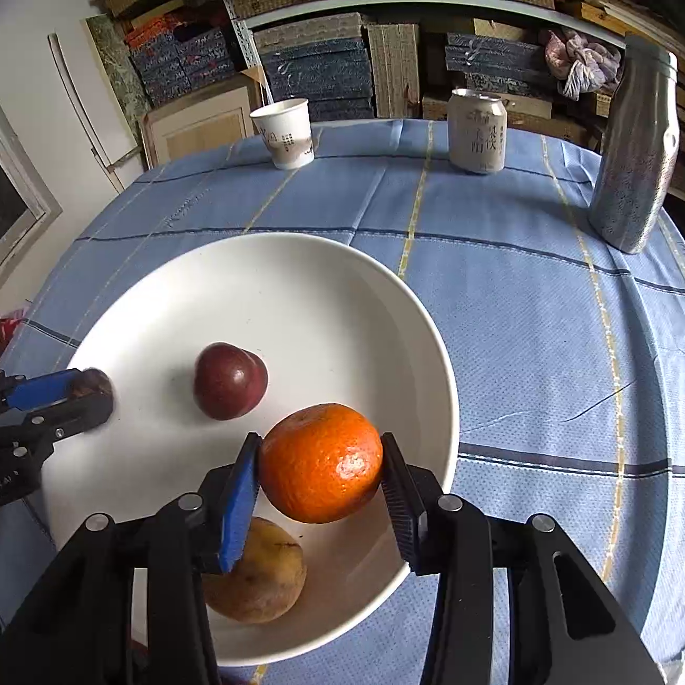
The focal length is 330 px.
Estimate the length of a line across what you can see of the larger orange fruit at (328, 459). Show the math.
Actual size ≈ 4.1 cm
Endpoints: (266, 495), (377, 432)
Apparent size = √((377 - 266)² + (495 - 432)²) = 128 px
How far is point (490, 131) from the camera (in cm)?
22.9
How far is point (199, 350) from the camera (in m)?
0.205
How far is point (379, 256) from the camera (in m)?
0.232
